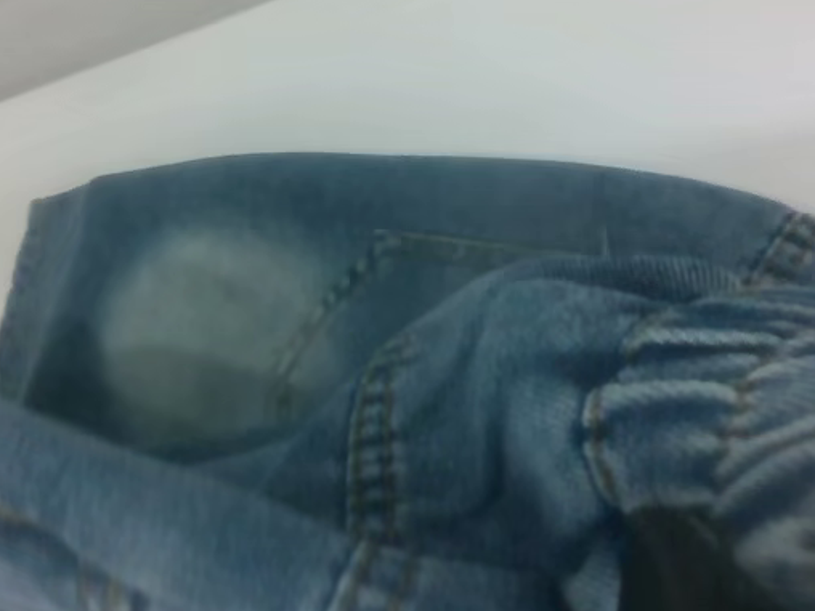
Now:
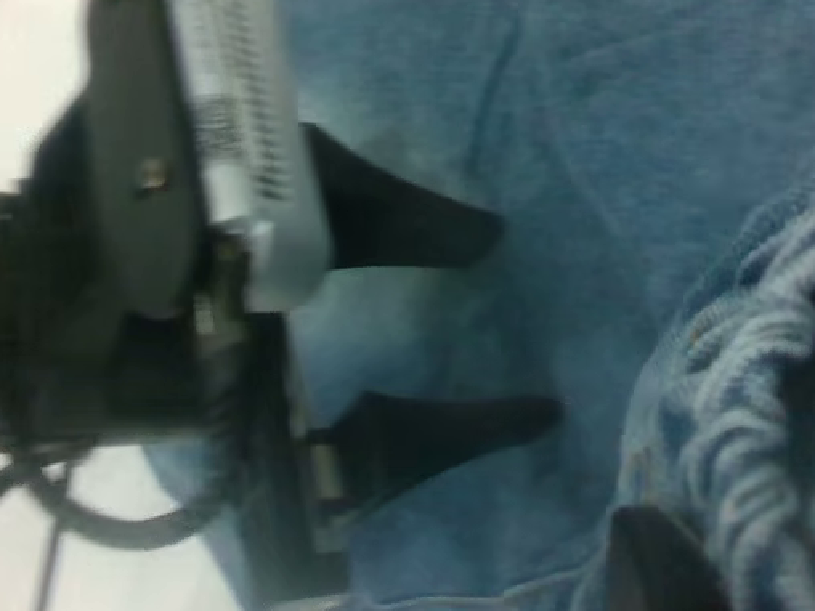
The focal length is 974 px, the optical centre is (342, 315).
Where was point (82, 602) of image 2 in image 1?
out of view
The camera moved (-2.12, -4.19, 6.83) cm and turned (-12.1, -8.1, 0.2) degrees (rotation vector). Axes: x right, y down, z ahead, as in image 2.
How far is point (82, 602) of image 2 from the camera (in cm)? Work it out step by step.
Same point in image 1: out of view, so can't triangulate
Estimated depth ≈ 51.1 cm
